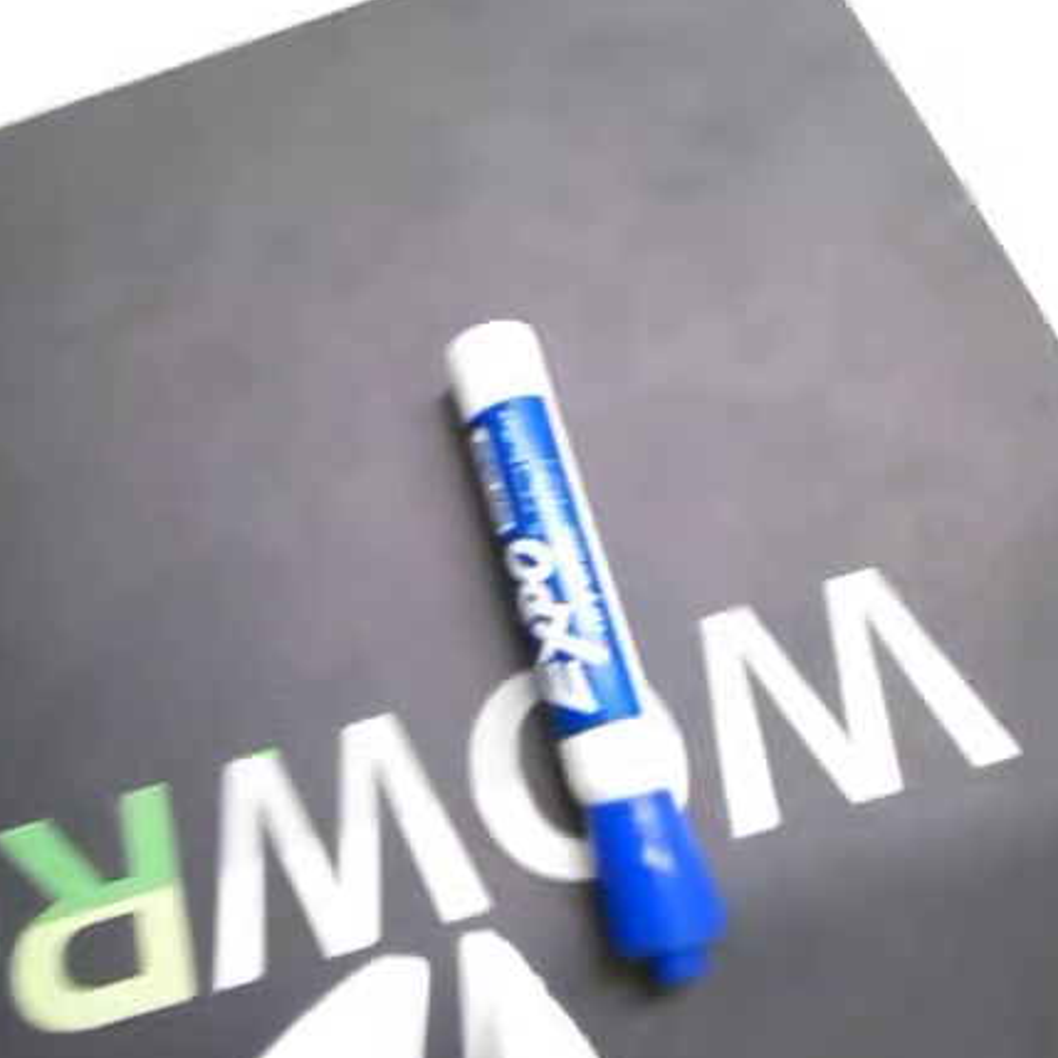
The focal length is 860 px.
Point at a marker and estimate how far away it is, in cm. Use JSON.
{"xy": [653, 883], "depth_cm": 13.1}
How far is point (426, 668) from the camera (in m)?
0.162
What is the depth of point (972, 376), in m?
0.163
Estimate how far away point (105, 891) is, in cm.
15.9
